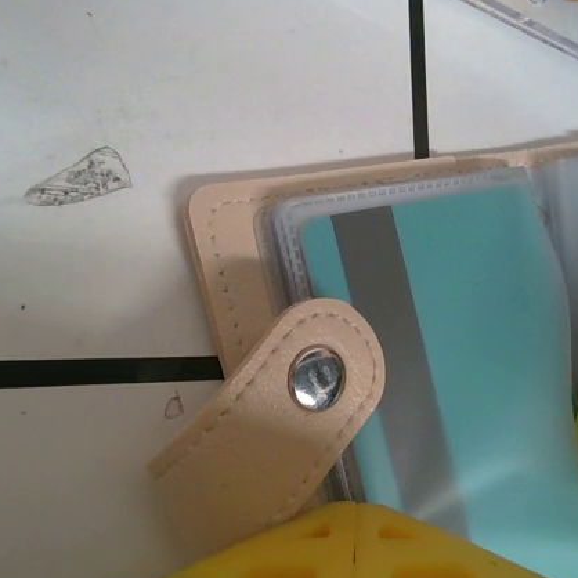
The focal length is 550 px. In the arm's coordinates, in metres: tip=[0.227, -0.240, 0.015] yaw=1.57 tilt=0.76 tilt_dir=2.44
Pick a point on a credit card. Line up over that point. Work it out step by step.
Credit card: at (488, 371)
Spot straight below the gripper: (333, 520)
Error right in the picture ≈ 0.027 m
Error up in the picture ≈ 0.028 m
Picture right, in the arm's axes = (cos(yaw), sin(yaw)) = (cos(1.57), sin(1.57)) = (0.001, 1.000)
Picture up, in the arm's axes = (-sin(yaw), cos(yaw)) = (-1.000, 0.001)
Move = error right × picture right + error up × picture up = 0.027 × (0.001, 1.000) + 0.028 × (-1.000, 0.001) = (-0.028, 0.027) m
Target = tip + move = (0.227, -0.240) + (-0.028, 0.027) = (0.199, -0.213) m
Length of the move = √((-0.028)² + 0.027²) = 0.039 m
Already lined up (within 0.02 m)? 0.039 ≥ 0.02, so no
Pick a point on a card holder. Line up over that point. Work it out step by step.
Card holder: at (215, 260)
Spot straight below the gripper: (333, 520)
Error right in the picture ≈ -0.024 m
Error up in the picture ≈ 0.046 m
Picture right, in the arm's axes = (cos(yaw), sin(yaw)) = (cos(1.57), sin(1.57)) = (0.001, 1.000)
Picture up, in the arm's axes = (-sin(yaw), cos(yaw)) = (-1.000, 0.001)
Move = error right × picture right + error up × picture up = -0.024 × (0.001, 1.000) + 0.046 × (-1.000, 0.001) = (-0.046, -0.024) m
Target = tip + move = (0.227, -0.240) + (-0.046, -0.024) = (0.181, -0.264) m
Length of the move = √((-0.046)² + (-0.024)²) = 0.052 m
Already lined up (within 0.02 m)? 0.052 ≥ 0.02, so no
